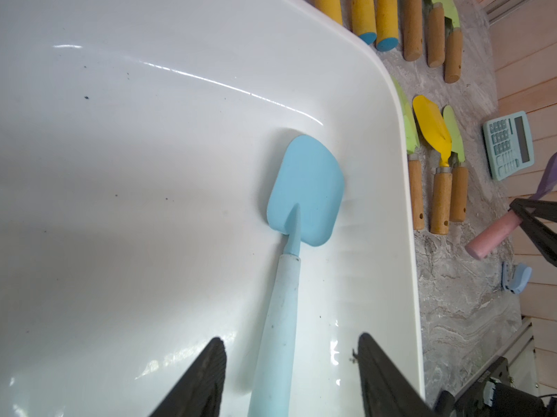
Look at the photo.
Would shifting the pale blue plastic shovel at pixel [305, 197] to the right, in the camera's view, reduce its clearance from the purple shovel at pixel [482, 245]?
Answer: Yes
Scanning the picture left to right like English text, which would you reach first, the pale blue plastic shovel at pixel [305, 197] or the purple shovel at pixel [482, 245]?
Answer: The pale blue plastic shovel
